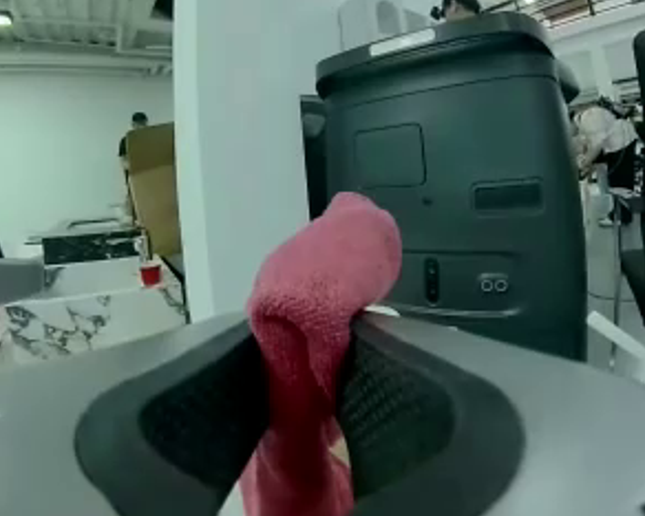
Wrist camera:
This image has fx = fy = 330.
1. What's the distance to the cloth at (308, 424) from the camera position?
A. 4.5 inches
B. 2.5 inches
A.
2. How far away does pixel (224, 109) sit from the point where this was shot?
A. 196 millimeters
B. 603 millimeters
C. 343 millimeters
B.
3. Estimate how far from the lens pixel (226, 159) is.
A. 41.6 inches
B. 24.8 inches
B.
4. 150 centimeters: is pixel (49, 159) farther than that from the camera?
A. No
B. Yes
B.
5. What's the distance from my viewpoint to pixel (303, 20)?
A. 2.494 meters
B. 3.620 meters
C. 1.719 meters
C.
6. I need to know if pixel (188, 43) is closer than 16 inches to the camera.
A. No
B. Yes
A.
